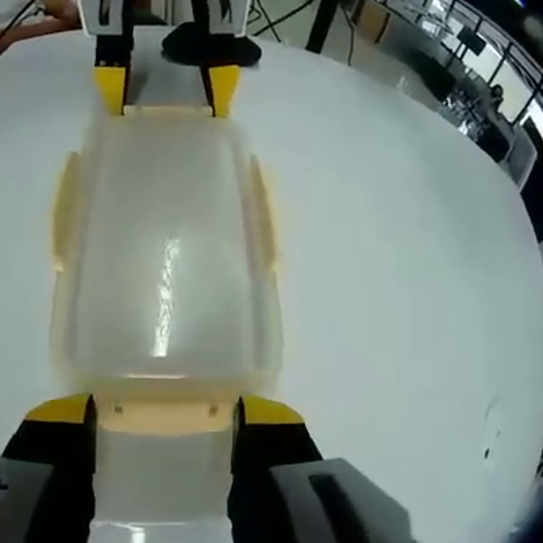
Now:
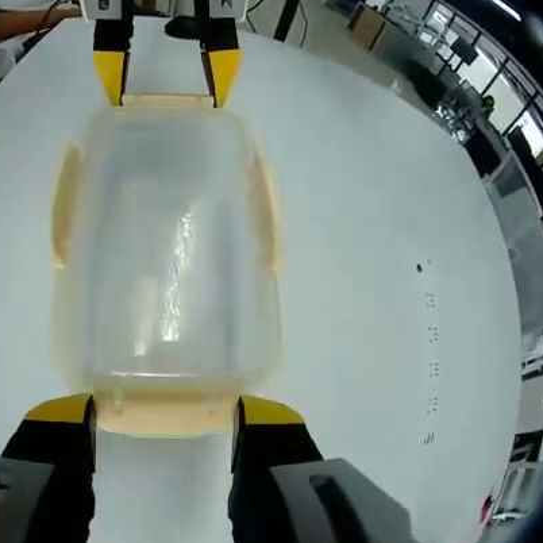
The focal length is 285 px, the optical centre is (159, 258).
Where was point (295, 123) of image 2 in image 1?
[401, 264]
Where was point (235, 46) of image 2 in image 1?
moved
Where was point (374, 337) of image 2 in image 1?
out of view
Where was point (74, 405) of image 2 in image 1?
on the gripper
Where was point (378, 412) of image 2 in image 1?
out of view
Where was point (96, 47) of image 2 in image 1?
moved
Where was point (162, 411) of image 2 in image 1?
moved
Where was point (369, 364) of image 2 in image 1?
out of view
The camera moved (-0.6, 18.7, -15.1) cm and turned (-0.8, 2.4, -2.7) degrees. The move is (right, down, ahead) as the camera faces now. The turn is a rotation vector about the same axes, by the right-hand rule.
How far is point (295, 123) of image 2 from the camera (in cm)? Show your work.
In image 1: (401, 264)
Lens distortion: too large to triangulate
Depth by eye ≈ 31.2 cm
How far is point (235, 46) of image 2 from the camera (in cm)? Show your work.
In image 1: it moved, so can't triangulate
Depth by eye ≈ 14.2 cm
